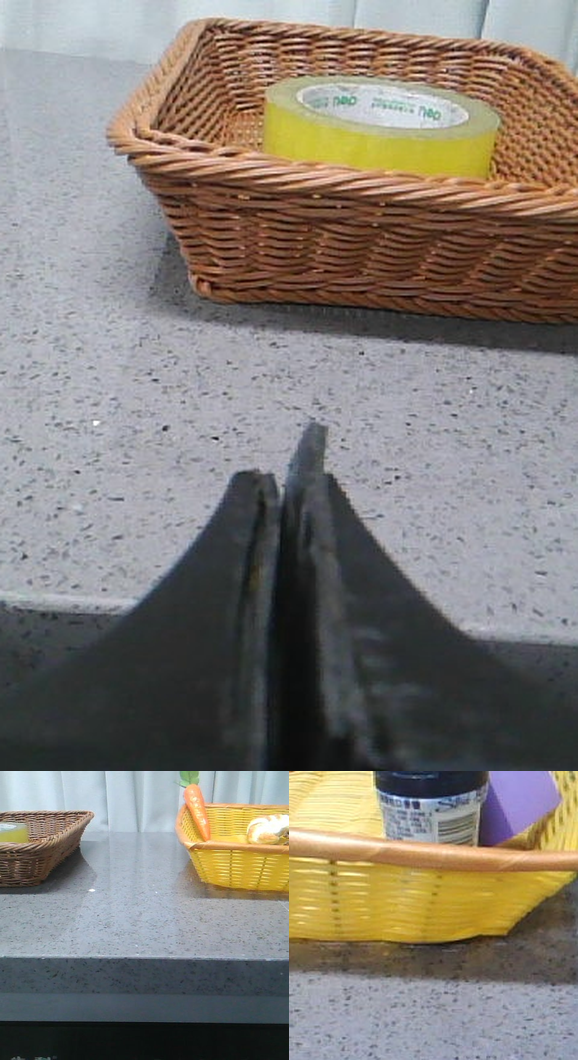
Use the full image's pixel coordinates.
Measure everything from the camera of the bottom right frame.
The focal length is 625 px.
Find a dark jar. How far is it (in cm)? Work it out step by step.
Pixel: (430, 778)
Opposite edges: (374, 784), (487, 784)
Apparent size = 487 - 374 = 113 px
Real size: about 4.6 cm
Depth = focal length * real size / apparent size = 625 * 4.6 / 113 = 25.4 cm
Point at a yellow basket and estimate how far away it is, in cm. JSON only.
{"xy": [308, 887], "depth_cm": 25.1}
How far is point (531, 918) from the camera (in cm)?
31.6
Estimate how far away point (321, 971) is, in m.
0.278
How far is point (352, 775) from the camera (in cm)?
50.0
